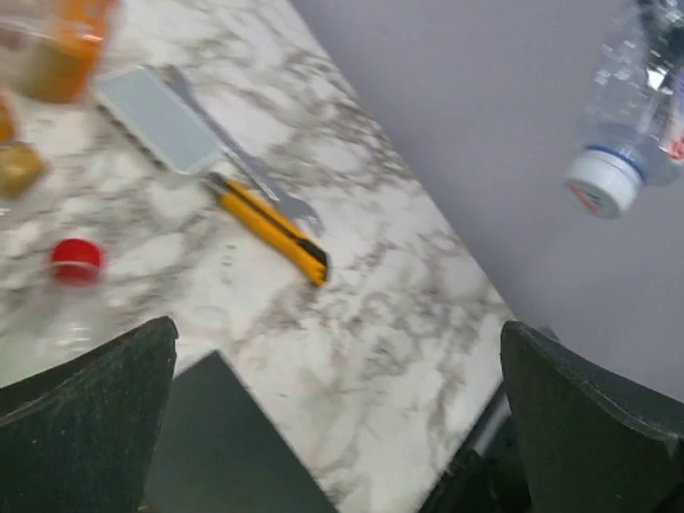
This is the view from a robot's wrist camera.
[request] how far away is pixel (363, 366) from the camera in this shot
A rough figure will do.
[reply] around 501 mm
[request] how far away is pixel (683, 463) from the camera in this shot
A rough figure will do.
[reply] around 63 mm
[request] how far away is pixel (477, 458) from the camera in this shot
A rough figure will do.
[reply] around 526 mm
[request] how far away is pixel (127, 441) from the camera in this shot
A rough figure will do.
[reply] around 120 mm
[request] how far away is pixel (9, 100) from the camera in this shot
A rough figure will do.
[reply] around 405 mm
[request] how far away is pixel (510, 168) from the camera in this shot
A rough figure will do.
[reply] around 734 mm
